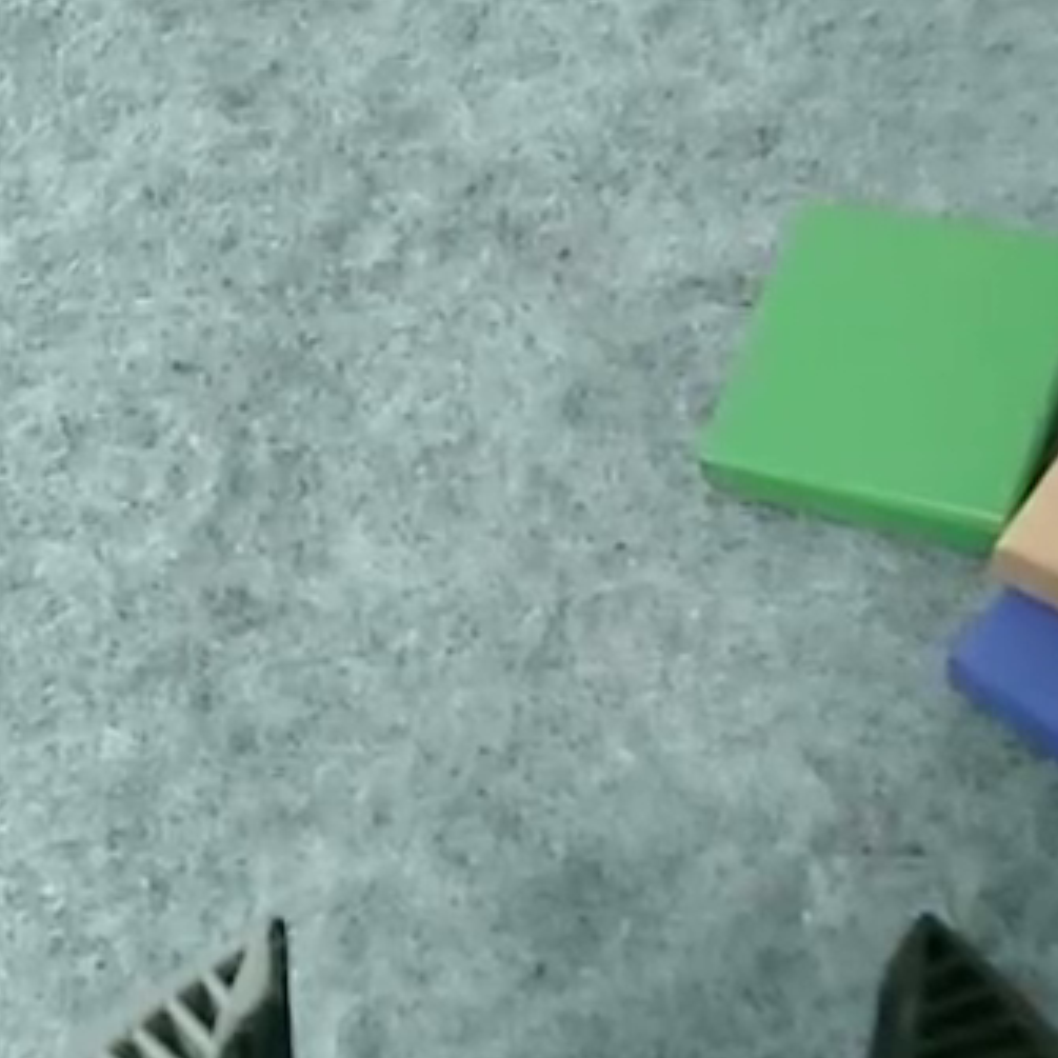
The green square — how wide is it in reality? 3.5 centimeters
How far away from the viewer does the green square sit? 16.3 centimeters
